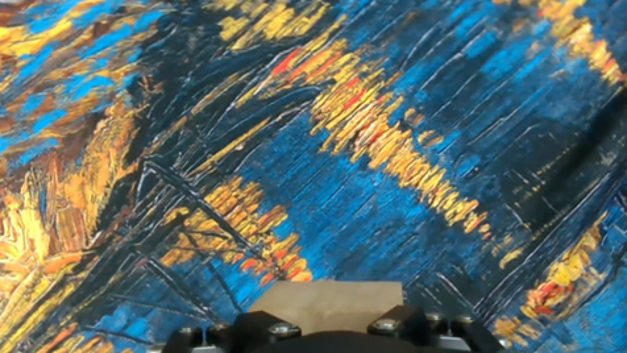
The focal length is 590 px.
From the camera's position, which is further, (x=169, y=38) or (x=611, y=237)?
(x=611, y=237)

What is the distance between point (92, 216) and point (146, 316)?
0.074 meters

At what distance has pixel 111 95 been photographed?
37.5cm

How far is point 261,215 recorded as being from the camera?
38.9 cm

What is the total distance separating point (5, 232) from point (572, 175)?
0.367 meters

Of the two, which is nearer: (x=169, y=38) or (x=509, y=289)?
(x=169, y=38)

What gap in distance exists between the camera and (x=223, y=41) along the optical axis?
374mm

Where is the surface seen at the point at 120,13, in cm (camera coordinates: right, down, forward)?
(-11.8, -10.0, 36.8)

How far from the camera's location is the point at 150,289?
1.287 ft

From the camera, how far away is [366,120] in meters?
0.383

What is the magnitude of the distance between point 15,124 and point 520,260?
0.336 meters

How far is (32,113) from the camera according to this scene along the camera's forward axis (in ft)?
1.227

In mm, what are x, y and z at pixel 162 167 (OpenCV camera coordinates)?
(-96, -6, 382)

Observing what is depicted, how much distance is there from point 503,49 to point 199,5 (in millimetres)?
195

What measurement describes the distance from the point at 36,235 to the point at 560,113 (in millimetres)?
347

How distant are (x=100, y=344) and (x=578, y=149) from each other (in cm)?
33.9

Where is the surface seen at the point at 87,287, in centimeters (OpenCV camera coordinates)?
(-14.5, 7.1, 39.1)

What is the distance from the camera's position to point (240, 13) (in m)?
0.371

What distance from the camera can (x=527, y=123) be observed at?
38.8 cm

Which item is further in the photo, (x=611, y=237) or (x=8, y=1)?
(x=611, y=237)

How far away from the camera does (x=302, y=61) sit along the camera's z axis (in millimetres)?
378
